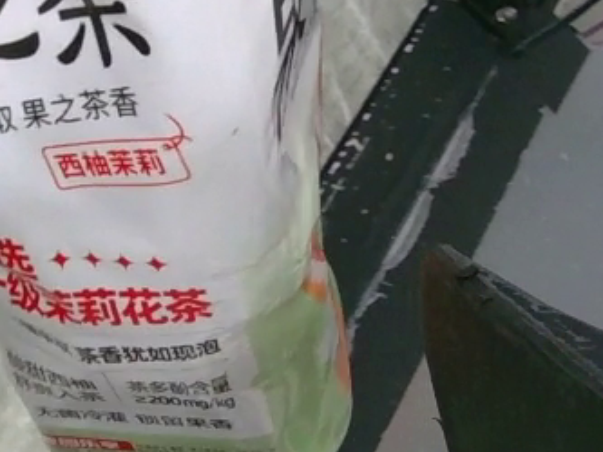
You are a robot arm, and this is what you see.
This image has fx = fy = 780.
How much farther into the scene does the spot at pixel column 439, row 386 lie than the spot at pixel column 574, row 404? No need to be exact. -> Around 52 millimetres.
How far does the spot at pixel column 415, row 35 lie from the point of view of this shot? No need to be exact. -> Around 536 millimetres.
Please report the distance between the lens and the spot at pixel column 564, row 58. No need to be exact. -> Around 589 millimetres.
